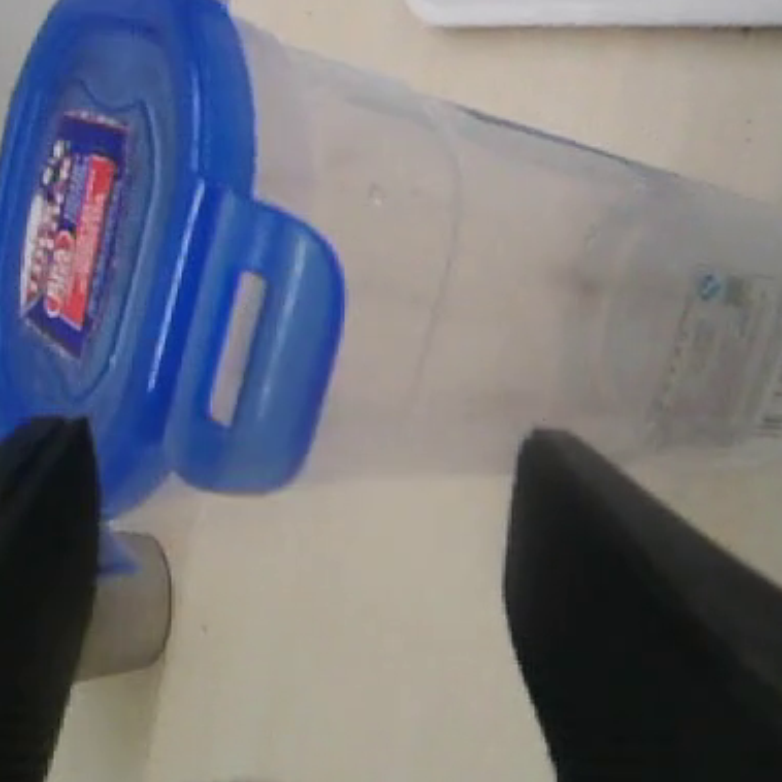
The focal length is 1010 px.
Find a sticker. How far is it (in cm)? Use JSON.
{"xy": [75, 203], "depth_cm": 15.5}
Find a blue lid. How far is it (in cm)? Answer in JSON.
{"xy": [126, 230], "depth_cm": 13.7}
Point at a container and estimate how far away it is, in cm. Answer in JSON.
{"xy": [236, 219], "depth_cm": 12.2}
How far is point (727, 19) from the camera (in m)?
0.26
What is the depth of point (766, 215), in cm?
22.4
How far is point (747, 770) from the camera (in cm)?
7.2
